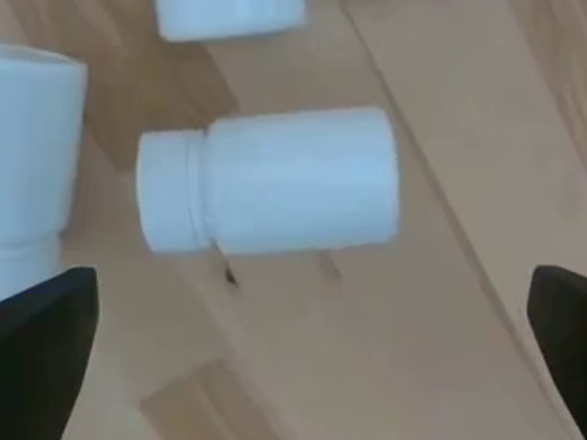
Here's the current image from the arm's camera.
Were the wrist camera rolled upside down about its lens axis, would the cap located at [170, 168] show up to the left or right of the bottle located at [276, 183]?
right
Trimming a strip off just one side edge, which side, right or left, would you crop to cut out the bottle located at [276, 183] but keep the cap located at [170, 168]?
right
